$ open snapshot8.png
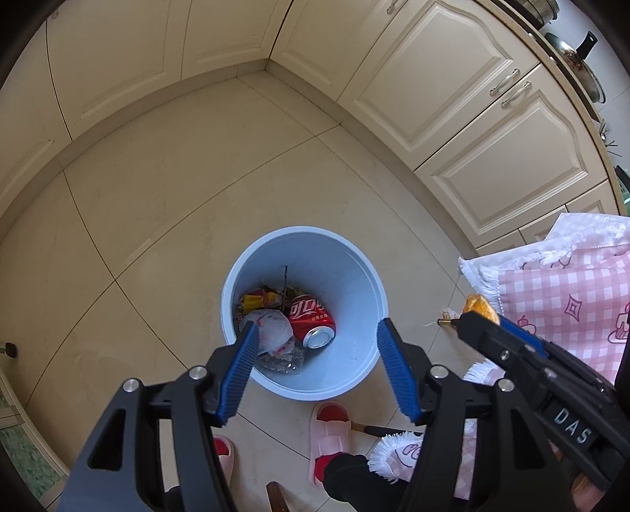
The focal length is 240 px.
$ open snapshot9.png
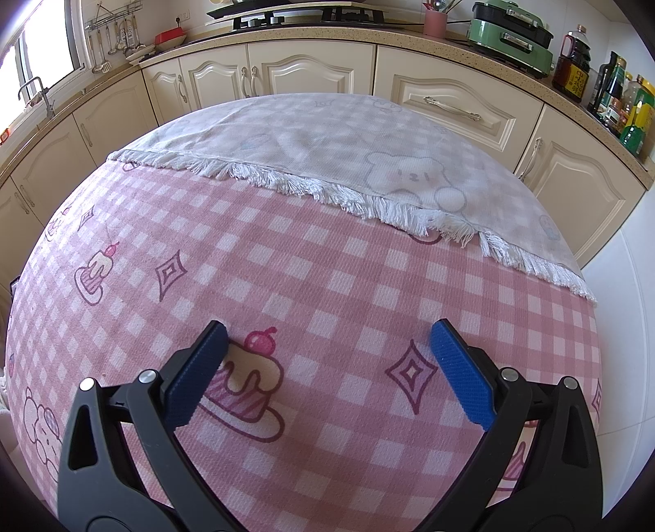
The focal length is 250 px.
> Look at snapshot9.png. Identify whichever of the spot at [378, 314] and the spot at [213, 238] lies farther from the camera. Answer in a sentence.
Given the spot at [378, 314] and the spot at [213, 238], the farther one from the lens is the spot at [213, 238].
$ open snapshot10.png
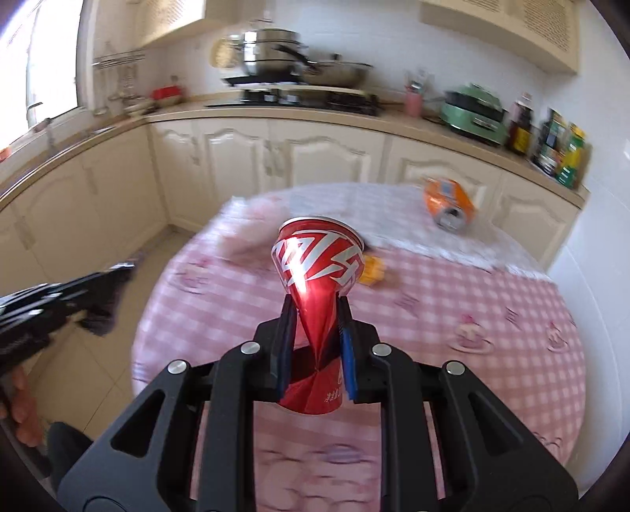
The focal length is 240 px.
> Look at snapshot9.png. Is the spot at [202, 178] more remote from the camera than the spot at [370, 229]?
Yes.
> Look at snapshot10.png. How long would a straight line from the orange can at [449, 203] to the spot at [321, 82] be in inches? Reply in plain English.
Straight-line distance, the orange can at [449, 203] to the spot at [321, 82]: 30.1 inches.
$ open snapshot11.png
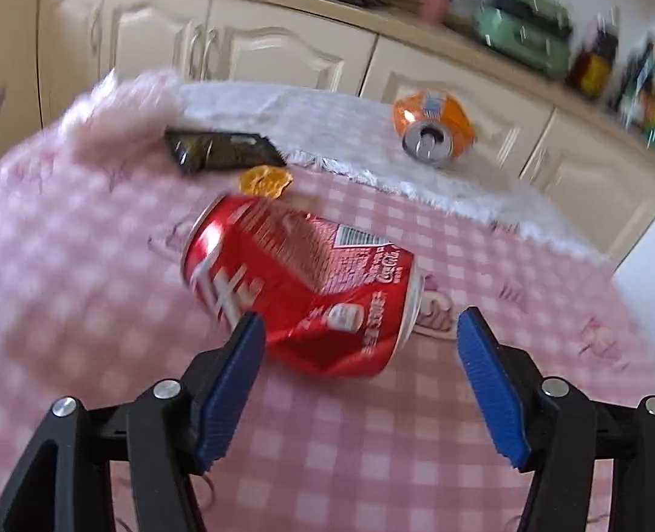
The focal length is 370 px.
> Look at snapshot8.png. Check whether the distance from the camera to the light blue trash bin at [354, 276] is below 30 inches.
Yes.
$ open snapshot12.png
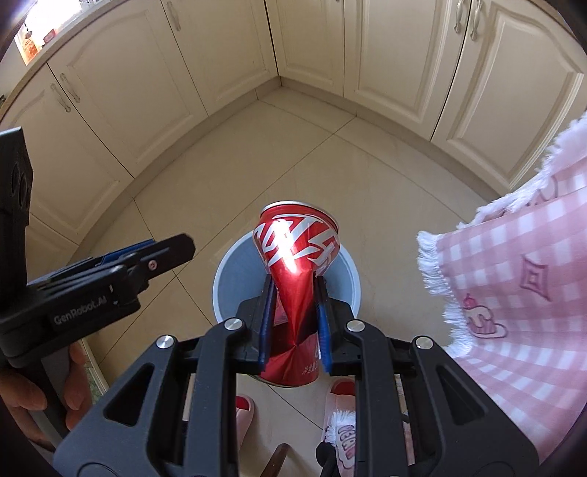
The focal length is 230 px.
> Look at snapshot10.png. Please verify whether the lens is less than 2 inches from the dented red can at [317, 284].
No.
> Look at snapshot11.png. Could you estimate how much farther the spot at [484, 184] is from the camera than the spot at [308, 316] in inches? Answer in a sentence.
Taking the spot at [308, 316] as the reference, the spot at [484, 184] is farther away by 8.5 inches.
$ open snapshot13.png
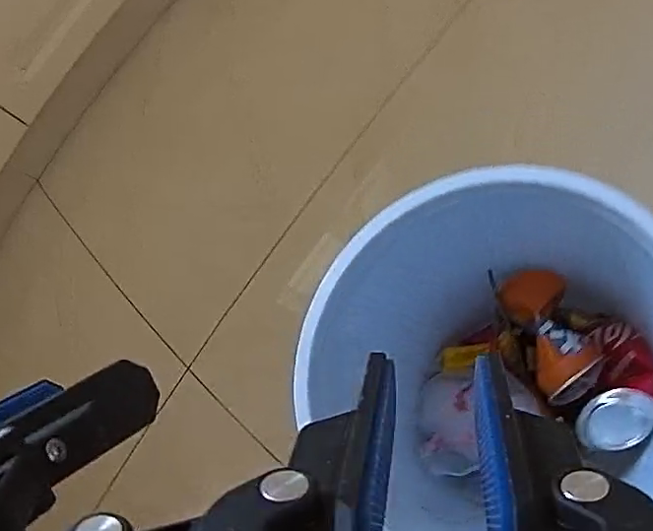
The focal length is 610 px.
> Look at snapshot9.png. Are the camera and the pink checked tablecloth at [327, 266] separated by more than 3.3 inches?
Yes.
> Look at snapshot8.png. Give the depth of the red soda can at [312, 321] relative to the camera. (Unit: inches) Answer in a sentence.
From the lens, the red soda can at [312, 321] is about 18.5 inches away.
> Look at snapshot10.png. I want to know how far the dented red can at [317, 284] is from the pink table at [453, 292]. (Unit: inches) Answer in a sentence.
As the crow flies, the dented red can at [317, 284] to the pink table at [453, 292] is 8.6 inches.
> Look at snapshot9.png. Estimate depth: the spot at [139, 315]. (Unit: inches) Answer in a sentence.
From the lens, the spot at [139, 315] is about 4.4 inches away.
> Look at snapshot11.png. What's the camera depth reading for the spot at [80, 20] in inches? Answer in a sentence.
The z-distance from the camera to the spot at [80, 20] is 31.2 inches.
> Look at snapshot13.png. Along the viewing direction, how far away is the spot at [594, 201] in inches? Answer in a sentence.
The camera depth at the spot at [594, 201] is 12.3 inches.
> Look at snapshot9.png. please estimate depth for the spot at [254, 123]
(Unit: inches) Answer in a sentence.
The depth of the spot at [254, 123] is 9.2 inches.
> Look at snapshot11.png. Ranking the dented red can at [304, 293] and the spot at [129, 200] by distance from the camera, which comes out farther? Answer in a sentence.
Of the dented red can at [304, 293] and the spot at [129, 200], the one sitting further away is the spot at [129, 200].
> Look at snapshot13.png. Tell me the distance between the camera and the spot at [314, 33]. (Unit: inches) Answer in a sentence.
The spot at [314, 33] lies at roughly 31.2 inches from the camera.
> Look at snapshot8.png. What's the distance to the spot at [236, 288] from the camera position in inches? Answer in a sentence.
In camera coordinates, the spot at [236, 288] has a depth of 12.4 inches.
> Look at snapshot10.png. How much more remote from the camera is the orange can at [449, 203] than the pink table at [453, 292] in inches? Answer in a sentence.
The front-to-back separation from the pink table at [453, 292] back to the orange can at [449, 203] is 2.7 inches.
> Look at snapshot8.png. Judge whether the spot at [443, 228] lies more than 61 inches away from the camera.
No.
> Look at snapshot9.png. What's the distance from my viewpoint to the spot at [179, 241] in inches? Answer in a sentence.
The distance between the lens and the spot at [179, 241] is 5.6 inches.
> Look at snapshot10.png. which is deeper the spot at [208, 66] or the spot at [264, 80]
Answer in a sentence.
As for the spot at [208, 66] and the spot at [264, 80], the farther away is the spot at [208, 66].
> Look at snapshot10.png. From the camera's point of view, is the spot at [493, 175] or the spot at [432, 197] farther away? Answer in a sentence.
From the camera's viewpoint, the farther of the spot at [432, 197] and the spot at [493, 175] is the spot at [493, 175].
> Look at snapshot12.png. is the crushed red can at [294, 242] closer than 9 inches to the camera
Yes.
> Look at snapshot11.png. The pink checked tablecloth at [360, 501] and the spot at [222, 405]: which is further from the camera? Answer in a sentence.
Checking the pink checked tablecloth at [360, 501] against the spot at [222, 405], the farther from the camera turns out to be the pink checked tablecloth at [360, 501].
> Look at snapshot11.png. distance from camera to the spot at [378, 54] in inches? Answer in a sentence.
Seen from the camera, the spot at [378, 54] lies at a depth of 26.9 inches.
